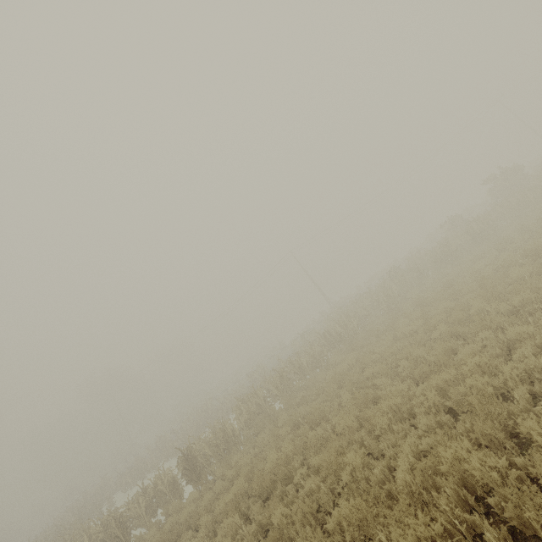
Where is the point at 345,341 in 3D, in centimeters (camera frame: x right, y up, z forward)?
(465, -444, 1702)

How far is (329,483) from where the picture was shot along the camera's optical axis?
6.16 metres

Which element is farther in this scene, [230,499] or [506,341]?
[230,499]

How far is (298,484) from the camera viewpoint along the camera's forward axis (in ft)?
22.8

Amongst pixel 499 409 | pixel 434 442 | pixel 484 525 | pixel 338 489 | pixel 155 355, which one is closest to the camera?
pixel 484 525

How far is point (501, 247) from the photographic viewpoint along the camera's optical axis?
1347 cm

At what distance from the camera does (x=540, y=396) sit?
4934 mm

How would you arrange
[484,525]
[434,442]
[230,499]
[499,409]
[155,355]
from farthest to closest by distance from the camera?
[155,355] → [230,499] → [434,442] → [499,409] → [484,525]

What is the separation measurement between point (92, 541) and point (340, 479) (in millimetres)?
12684

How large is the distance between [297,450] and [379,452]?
9.43 ft

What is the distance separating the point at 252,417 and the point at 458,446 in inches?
470

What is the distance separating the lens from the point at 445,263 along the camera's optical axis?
60.5ft

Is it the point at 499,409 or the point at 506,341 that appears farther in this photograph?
the point at 506,341

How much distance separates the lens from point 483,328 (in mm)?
7582

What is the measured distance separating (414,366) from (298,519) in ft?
17.4

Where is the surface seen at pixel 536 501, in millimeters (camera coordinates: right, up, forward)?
(3119, -2711, 3184)

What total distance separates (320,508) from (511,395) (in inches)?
174

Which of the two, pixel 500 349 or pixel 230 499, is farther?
pixel 230 499

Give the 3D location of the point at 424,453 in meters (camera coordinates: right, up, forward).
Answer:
(2.98, -3.54, 5.26)

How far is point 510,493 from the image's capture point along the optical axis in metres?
3.43

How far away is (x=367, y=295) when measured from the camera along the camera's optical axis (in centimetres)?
2075
